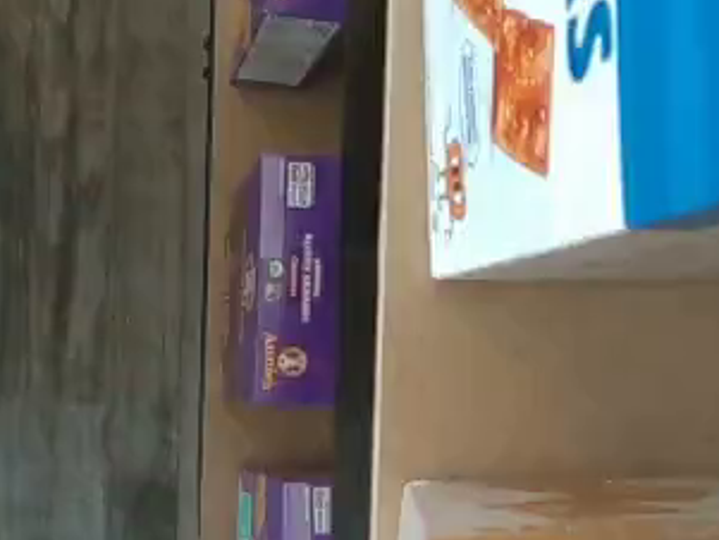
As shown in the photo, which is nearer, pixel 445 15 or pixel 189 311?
pixel 445 15

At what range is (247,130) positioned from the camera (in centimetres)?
100.4

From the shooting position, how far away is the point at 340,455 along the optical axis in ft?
1.291

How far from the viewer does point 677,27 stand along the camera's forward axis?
193mm

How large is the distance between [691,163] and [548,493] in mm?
148

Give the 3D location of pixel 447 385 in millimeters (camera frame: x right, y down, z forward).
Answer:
(21, 28, 344)

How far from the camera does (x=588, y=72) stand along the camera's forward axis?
228 mm

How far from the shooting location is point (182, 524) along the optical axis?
41.34 inches

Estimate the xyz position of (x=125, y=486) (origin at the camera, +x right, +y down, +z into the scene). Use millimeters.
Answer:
(-167, 155, 1045)

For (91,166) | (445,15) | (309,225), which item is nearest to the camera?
(445,15)

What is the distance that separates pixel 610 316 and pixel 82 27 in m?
0.782

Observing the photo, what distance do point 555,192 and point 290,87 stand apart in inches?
30.41

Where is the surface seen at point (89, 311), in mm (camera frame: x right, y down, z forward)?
(-193, 30, 1050)

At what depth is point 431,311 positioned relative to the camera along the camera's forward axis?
1.131 ft

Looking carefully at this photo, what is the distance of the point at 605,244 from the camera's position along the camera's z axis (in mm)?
243

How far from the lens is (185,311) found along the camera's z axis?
1063mm

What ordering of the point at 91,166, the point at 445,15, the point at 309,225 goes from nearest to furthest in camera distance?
the point at 445,15, the point at 309,225, the point at 91,166

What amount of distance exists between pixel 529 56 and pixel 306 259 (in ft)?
1.782

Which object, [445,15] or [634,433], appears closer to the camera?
[445,15]

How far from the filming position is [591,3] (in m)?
0.227

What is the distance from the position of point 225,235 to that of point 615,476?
67.1 cm

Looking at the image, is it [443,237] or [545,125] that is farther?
[443,237]
